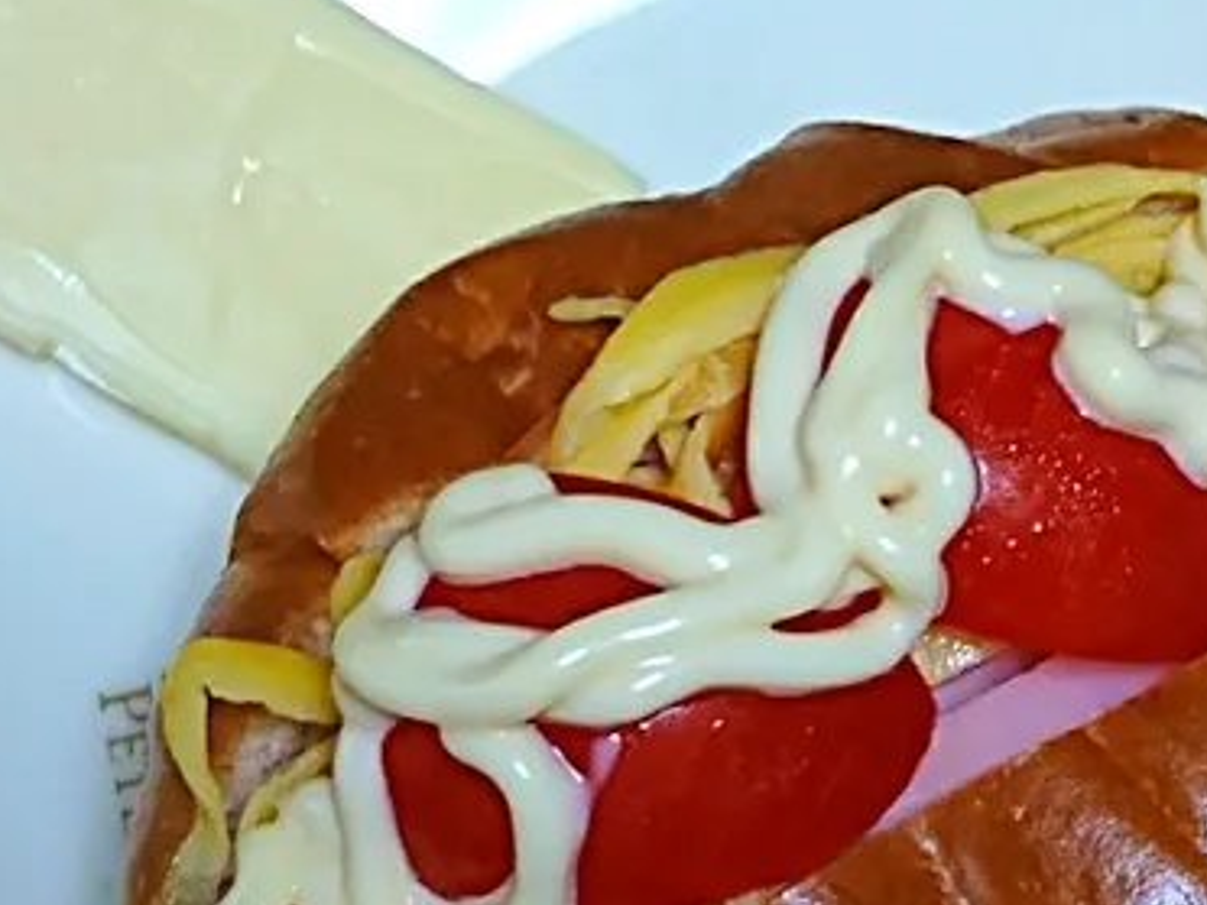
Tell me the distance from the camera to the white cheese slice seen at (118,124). 16.7 inches.
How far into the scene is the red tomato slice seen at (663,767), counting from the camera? 14.0 inches.
